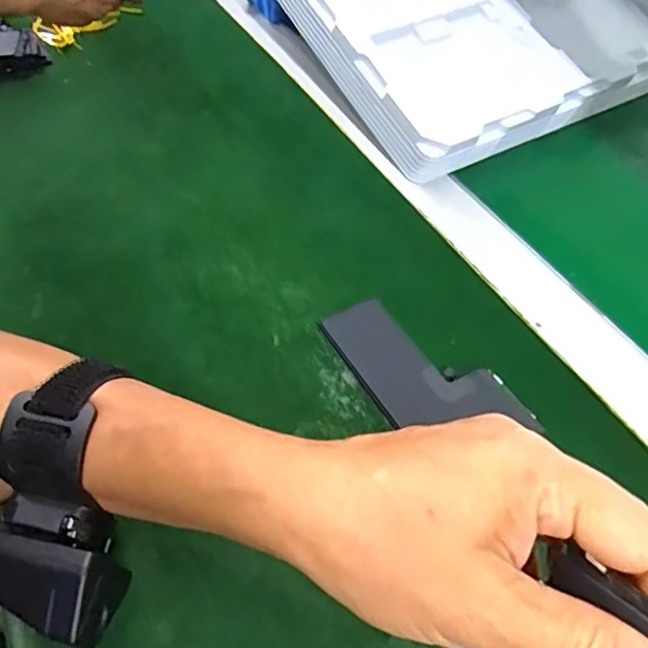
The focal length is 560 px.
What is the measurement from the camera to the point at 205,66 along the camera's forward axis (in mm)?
479

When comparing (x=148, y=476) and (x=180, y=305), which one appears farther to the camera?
(x=180, y=305)

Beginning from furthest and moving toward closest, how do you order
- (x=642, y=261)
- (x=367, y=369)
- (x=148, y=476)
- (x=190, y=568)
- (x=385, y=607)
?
(x=642, y=261), (x=367, y=369), (x=190, y=568), (x=148, y=476), (x=385, y=607)

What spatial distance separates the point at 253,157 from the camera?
41.3 centimetres

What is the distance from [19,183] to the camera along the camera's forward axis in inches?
14.19

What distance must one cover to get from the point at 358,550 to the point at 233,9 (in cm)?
52.3

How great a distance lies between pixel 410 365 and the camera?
0.32 m

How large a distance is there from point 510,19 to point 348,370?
1.036 feet

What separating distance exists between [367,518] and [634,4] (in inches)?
19.89

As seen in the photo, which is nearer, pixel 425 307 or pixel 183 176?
pixel 425 307

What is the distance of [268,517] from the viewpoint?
0.609 ft

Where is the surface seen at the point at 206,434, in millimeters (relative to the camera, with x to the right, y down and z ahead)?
(-42, 38, 201)

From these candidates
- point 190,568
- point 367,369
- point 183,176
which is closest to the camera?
point 190,568

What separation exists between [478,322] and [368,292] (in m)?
0.06

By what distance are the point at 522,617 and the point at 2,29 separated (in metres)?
0.54

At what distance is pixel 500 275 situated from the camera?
0.36 m

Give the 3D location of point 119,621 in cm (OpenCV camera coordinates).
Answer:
(-8.6, 12.3, 23.9)

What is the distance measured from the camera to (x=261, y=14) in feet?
1.76

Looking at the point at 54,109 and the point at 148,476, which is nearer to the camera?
the point at 148,476

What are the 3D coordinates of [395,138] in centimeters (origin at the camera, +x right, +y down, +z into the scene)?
(4.8, -12.8, 38.8)

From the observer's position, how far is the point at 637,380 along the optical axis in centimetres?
32.9

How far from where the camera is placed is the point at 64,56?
462mm

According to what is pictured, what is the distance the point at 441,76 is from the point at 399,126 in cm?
6.3
